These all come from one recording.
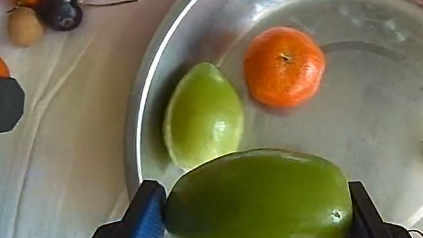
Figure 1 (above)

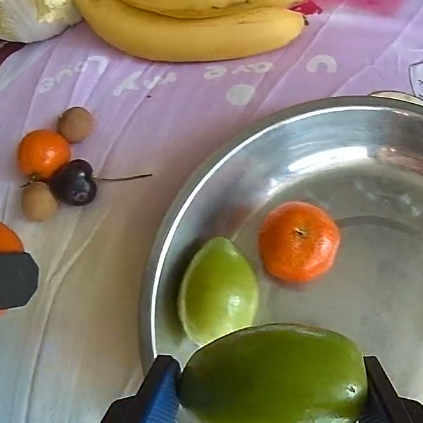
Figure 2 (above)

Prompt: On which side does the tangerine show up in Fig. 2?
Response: right

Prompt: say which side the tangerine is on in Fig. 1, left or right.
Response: right

